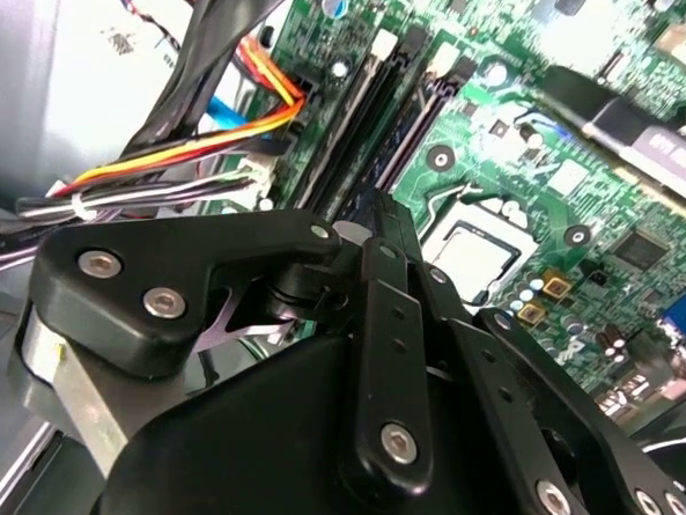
**Tell me how far into the scene the point at (677,27) sits, measured from the camera. In centimeters, please. Format: JSON**
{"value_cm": 15.6}

**What is the depth value of the point at (322,142)? In centimeters, please. Format: JSON**
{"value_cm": 19.1}

**What's nearer the camera in this picture, the point at (59,232) or the point at (598,9)? Format: JSON**
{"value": "point at (59,232)"}

